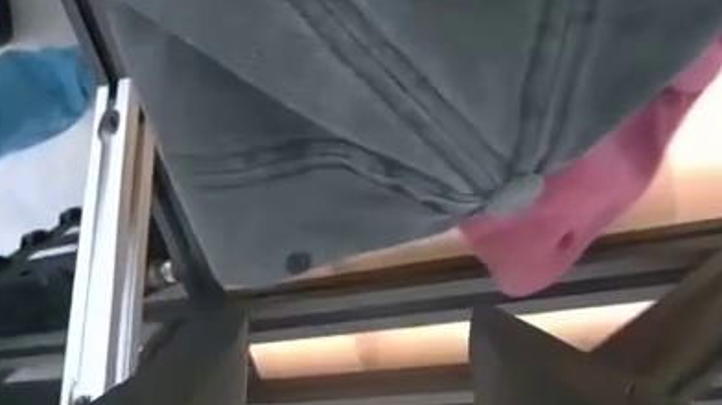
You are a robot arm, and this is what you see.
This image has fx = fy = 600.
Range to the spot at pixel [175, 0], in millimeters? About 148 millimeters.
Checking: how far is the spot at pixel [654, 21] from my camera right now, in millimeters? Roughly 137 millimeters from the viewpoint.
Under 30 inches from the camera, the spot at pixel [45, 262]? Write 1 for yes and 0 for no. 1
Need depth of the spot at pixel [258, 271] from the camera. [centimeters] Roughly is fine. 20 centimeters or so.
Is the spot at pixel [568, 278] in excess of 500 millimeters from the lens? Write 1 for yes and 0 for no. 0
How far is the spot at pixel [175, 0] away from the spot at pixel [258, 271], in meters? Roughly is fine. It comes to 0.09 meters.
